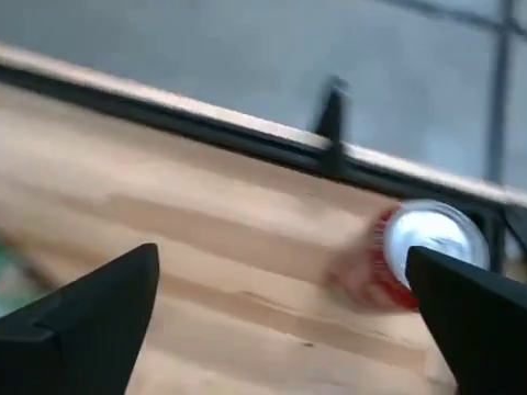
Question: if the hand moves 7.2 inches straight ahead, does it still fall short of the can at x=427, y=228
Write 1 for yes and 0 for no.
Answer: 0

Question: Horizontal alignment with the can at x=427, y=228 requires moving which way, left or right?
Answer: right

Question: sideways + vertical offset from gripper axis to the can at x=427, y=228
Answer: 3.3 inches to the right; 1.2 inches down

